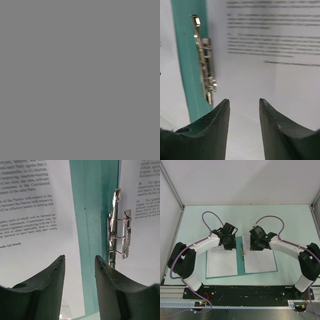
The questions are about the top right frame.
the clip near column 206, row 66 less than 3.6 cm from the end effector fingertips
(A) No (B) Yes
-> (A)
